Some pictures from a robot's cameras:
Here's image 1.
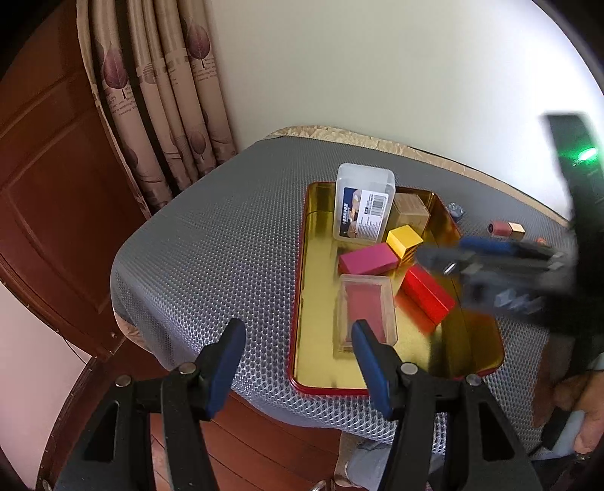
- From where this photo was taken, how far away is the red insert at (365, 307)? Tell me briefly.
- Depth: 0.202m.
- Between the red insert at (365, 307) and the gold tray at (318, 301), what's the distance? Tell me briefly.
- approx 0.048m
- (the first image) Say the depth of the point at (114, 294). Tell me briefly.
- It's 0.343m away.
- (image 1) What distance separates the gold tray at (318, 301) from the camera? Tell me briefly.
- That's 0.225m.
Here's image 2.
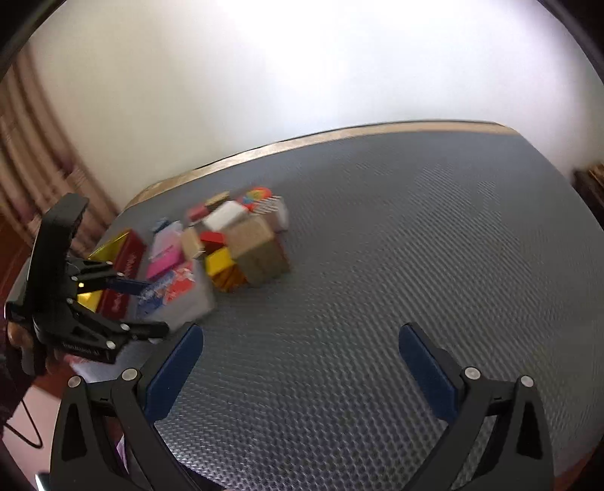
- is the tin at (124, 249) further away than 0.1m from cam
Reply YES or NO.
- YES
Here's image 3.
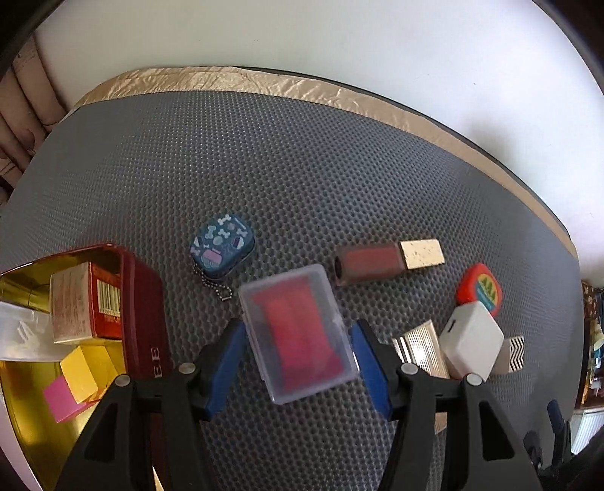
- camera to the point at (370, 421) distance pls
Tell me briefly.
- I'd estimate 0.119m.
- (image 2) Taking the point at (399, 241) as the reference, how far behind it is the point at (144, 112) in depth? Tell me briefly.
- Around 0.252m, I think.
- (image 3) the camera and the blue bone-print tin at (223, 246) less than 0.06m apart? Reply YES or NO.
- NO
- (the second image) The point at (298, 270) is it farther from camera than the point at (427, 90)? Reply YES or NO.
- NO
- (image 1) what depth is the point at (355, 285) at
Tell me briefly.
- It's about 0.218m away.
